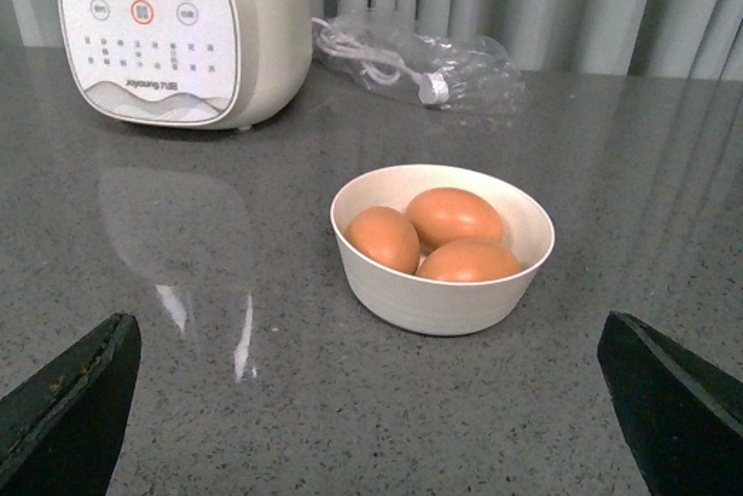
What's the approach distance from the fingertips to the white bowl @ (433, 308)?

Roughly 135 millimeters ahead of the tips.

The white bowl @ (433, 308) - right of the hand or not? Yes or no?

Yes

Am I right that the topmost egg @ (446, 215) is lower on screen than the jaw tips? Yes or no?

No.

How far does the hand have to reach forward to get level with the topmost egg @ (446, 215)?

203 millimeters more.

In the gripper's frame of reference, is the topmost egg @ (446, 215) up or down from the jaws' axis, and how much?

The gripper should go 100 millimeters down.

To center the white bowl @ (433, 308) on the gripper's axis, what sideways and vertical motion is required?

Shift 49 millimeters right and 111 millimeters down.

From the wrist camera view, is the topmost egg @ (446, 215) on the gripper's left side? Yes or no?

No

